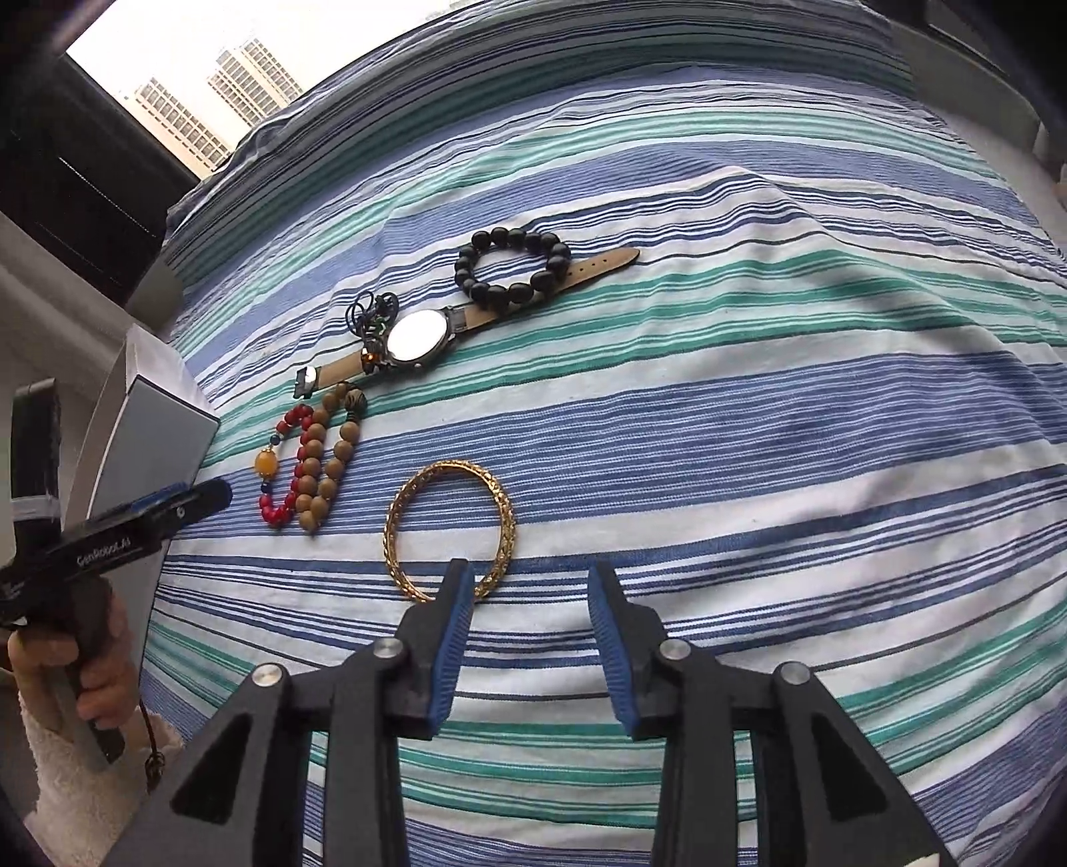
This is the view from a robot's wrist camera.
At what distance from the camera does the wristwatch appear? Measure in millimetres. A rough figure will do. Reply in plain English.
The wristwatch has a depth from the camera of 214 mm.
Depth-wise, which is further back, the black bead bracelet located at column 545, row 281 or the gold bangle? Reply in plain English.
Measured from the camera, the farther of the black bead bracelet located at column 545, row 281 and the gold bangle is the black bead bracelet.
